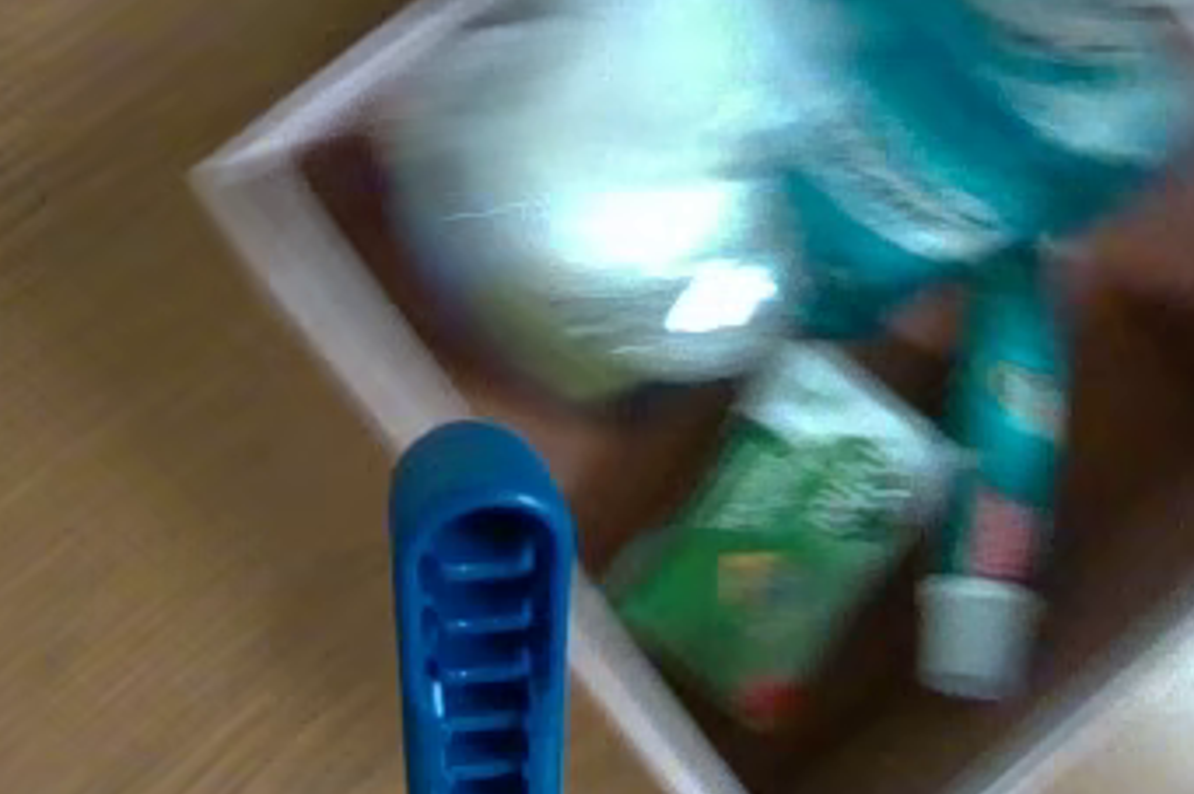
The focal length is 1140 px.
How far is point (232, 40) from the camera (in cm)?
31.4
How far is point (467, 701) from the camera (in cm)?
7.9
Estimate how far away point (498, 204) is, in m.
0.208
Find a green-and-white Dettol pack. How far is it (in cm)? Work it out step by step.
Pixel: (740, 589)
Opposite edges: (684, 670), (890, 391)
Size in pixels = √((890 − 684)² + (670 − 391)²) = 347 px
Physical size ≈ 8.8 cm
Depth = focal length × physical size / size in pixels = 1140 × 8.8 / 347 = 28.9 cm
